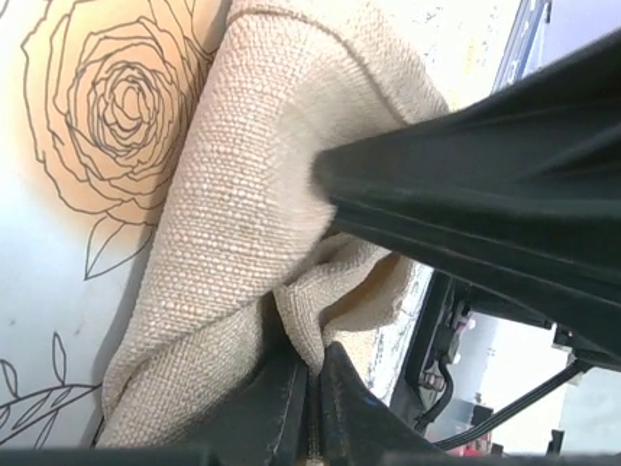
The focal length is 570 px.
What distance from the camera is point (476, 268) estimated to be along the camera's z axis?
9.2 centimetres

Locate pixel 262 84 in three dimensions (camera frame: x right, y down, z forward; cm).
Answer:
(-0.8, -2.4, 9.5)

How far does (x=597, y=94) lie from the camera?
10.6 centimetres

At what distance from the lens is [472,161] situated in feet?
0.32

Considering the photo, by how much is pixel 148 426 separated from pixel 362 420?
0.118ft

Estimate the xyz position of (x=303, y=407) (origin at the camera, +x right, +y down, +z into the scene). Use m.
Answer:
(-0.001, 0.036, 0.115)

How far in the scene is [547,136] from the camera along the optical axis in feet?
0.32

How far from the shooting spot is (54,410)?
0.09 meters

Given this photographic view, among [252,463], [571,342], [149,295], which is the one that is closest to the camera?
[252,463]

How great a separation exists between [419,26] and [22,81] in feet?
0.55

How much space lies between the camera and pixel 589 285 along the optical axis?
82mm

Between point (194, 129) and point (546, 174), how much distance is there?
57 mm

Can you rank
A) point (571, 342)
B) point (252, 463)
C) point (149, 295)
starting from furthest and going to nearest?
point (571, 342) > point (149, 295) > point (252, 463)

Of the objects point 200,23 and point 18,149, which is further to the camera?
point 200,23

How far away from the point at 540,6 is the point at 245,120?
0.49 meters

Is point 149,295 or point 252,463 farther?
point 149,295

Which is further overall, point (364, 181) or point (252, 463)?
point (364, 181)

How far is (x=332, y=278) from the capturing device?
12.0 cm

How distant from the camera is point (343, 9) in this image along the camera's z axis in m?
0.10

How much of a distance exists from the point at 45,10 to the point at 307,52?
4.0 cm

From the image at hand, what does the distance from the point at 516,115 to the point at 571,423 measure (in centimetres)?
256.3

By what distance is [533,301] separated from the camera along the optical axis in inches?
3.51

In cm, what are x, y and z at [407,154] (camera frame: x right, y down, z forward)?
(1.7, -1.4, 10.2)
